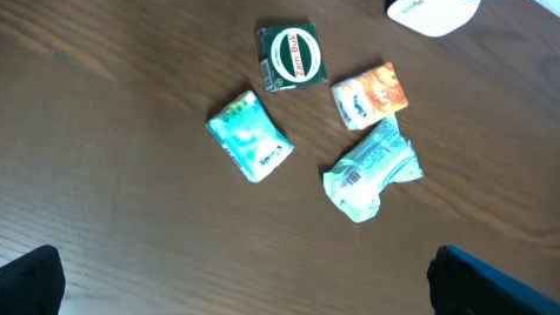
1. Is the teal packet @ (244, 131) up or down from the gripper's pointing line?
down
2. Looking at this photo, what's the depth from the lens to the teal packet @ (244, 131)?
35.5 cm
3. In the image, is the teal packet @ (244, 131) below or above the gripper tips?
above
